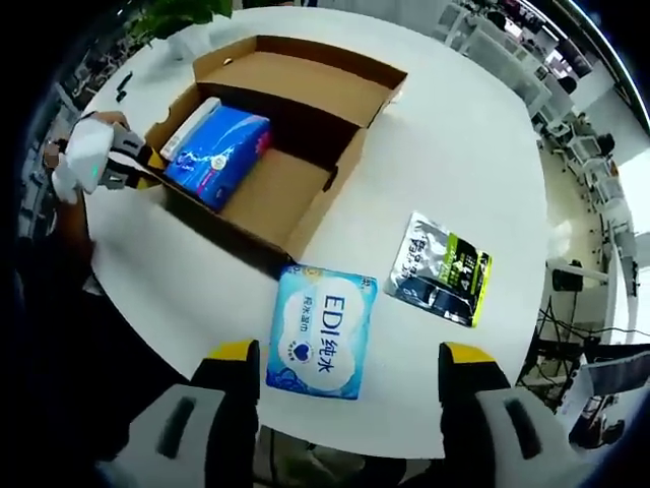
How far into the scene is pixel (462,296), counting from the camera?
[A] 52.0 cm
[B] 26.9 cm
B
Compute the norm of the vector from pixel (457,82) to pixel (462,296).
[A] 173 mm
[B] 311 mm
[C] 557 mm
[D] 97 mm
C
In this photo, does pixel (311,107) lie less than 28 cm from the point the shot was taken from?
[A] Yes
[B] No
A
